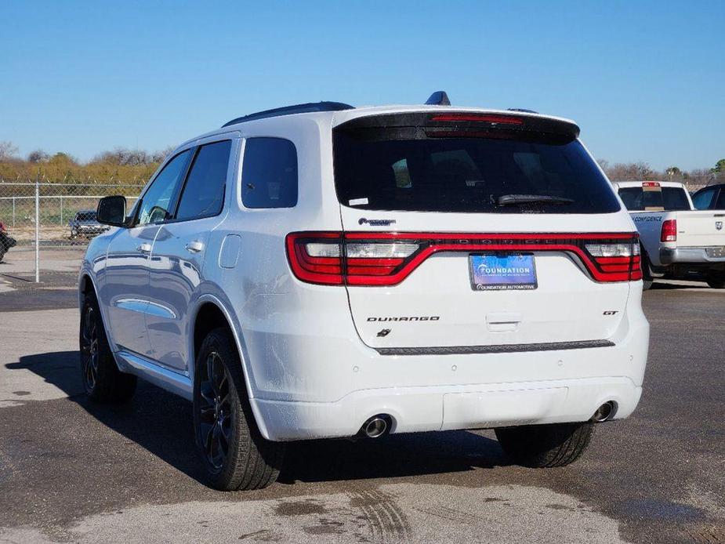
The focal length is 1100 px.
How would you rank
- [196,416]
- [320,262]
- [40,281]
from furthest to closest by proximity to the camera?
[40,281], [196,416], [320,262]

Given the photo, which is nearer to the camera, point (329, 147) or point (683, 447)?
point (329, 147)

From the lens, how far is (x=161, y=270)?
6.45 m

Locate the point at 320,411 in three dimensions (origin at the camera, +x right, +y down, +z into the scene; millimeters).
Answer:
(-187, 618, 4859)

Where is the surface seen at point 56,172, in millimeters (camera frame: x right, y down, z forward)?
(-19321, -6251, 69312)

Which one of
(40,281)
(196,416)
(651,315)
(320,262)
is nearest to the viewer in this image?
(320,262)

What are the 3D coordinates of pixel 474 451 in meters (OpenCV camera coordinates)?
(0.68, 1.09, 6.64)

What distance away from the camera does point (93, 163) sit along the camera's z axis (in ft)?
249

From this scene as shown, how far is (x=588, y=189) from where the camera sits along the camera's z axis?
5.46m

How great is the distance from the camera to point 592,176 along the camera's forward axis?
218 inches

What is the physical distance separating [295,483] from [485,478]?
1.03 m

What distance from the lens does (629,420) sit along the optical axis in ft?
24.7

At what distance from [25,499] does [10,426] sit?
1.97 m

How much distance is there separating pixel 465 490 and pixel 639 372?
1.07 metres

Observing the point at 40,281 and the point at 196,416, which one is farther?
the point at 40,281

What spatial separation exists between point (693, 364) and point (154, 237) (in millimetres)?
5750

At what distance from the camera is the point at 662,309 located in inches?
632

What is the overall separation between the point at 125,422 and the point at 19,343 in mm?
4625

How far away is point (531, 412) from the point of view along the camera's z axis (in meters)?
5.13

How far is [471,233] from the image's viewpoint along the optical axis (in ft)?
16.4

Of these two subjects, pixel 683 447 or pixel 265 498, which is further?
pixel 683 447

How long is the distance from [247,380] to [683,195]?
56.6 feet

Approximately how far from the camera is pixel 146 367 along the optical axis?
22.7 feet
